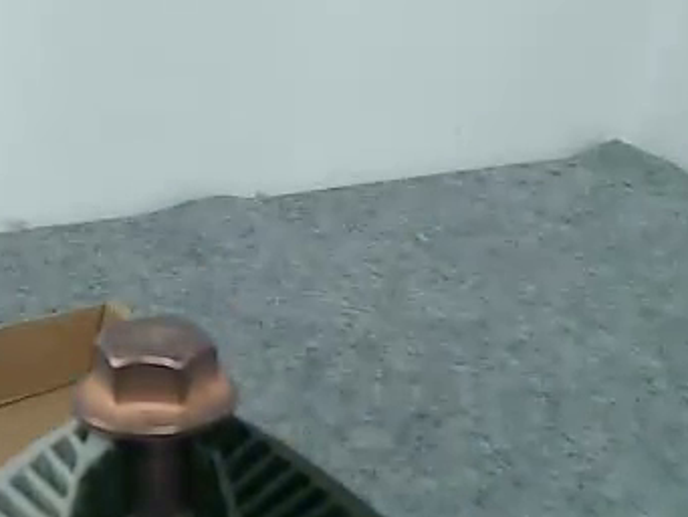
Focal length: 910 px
Prompt: Find the distance between the bolt at x=160, y=396 and the camera. Tell me briefly.
Response: Around 111mm.

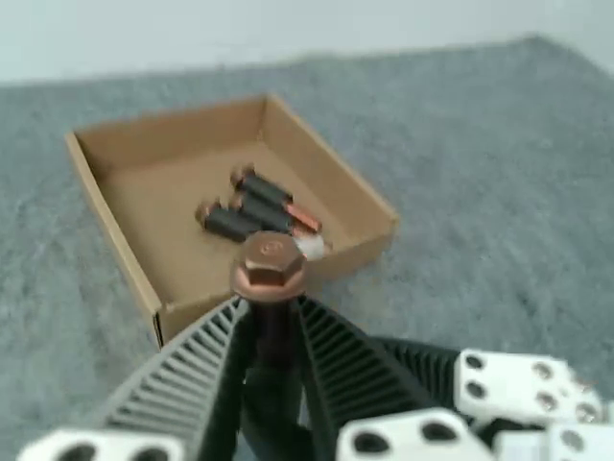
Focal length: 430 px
Prompt: Find the distance between point x=533, y=278 and the camera. Tell me briefly.
Response: Around 301mm.

